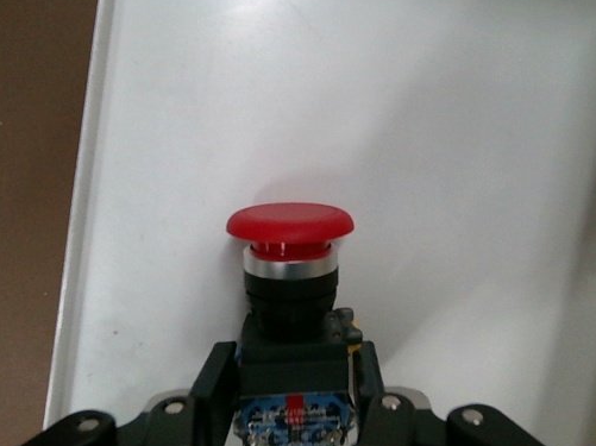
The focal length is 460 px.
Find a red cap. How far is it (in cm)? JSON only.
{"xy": [286, 231], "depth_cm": 13.3}
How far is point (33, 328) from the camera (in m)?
0.30
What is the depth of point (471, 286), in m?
0.17
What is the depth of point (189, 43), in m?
0.15
